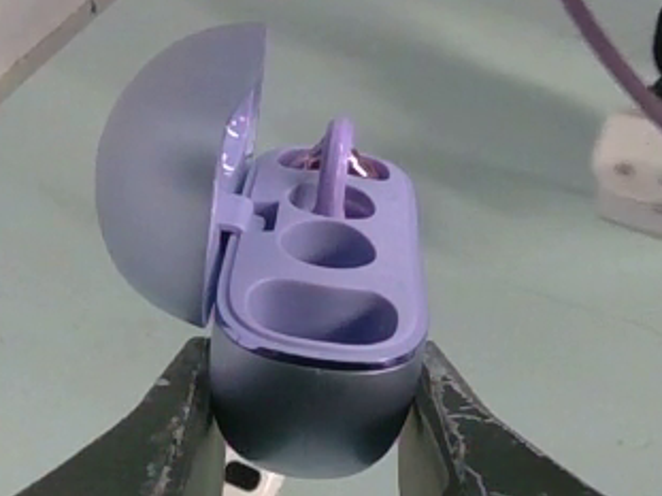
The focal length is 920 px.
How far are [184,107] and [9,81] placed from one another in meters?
0.574

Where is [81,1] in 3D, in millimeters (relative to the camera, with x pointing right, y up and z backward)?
(-185, 183, -679)

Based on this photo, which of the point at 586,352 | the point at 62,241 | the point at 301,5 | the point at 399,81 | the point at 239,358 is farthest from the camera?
the point at 301,5

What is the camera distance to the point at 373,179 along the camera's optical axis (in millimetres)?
142

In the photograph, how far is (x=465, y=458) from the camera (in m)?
0.092

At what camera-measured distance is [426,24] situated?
2.106 ft

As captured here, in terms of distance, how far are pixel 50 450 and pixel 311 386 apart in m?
0.408

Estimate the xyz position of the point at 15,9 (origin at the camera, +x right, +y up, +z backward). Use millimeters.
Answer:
(-217, 164, -628)

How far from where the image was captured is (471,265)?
1.736 feet

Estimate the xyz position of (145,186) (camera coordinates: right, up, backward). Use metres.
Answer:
(-0.022, 0.007, -0.109)

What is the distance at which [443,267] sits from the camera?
529 millimetres

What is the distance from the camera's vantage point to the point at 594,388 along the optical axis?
1.581 ft

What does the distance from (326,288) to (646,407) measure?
40.3 cm

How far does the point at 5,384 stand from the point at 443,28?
37.0cm

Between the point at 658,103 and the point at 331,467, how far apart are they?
339 millimetres

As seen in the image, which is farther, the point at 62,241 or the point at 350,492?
the point at 62,241

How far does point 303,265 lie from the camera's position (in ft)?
0.384

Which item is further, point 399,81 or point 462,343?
point 399,81

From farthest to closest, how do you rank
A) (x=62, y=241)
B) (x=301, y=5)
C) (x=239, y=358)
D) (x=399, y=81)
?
1. (x=301, y=5)
2. (x=399, y=81)
3. (x=62, y=241)
4. (x=239, y=358)

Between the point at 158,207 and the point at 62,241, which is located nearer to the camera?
the point at 158,207

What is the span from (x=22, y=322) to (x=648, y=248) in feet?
1.189

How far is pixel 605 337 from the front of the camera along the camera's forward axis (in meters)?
0.498

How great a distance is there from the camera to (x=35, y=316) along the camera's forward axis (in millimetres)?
525
